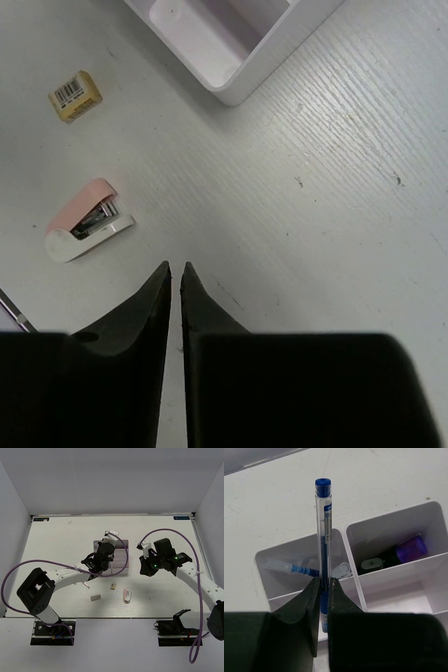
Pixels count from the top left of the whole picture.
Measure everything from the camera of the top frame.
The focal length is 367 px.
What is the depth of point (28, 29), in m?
0.271
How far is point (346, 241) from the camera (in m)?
0.249
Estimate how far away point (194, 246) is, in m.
0.273
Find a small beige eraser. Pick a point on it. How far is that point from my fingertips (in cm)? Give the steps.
Where the fingertips would meet: at (176, 270), depth ≈ 14.9 cm
Small beige eraser: at (74, 96), depth ≈ 25.9 cm
Ahead = object depth - fingertip depth = 25.9 - 14.9 = 11.0 cm
Right of the fingertips ≈ -7.7 cm
Down from the fingertips ≈ -11.1 cm
Distance = √(ahead² + right² + down²) = √(11.0² + (-7.7)² + (-11.1)²) = 17.4 cm
